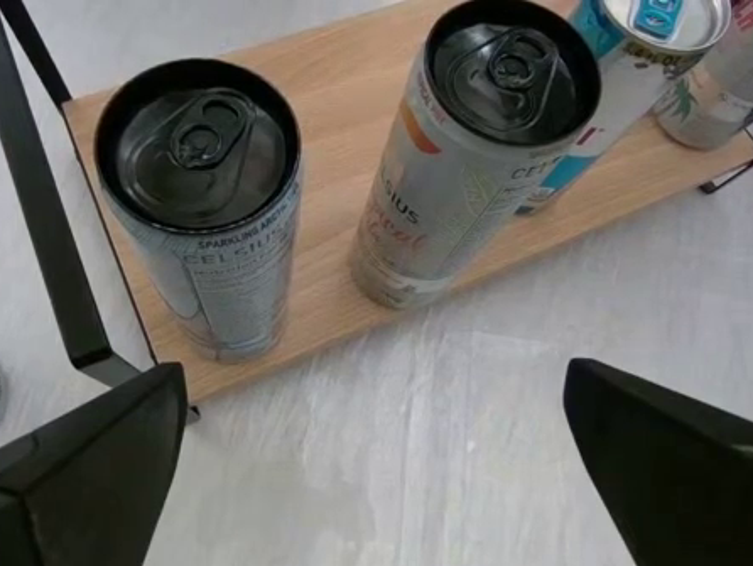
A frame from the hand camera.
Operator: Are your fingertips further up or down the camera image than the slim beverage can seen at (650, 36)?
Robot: down
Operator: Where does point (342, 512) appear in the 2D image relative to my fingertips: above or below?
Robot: below
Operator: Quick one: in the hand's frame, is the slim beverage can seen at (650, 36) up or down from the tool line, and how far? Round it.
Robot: 0.08 m up
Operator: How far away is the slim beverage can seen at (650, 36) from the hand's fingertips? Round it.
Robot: around 0.19 m
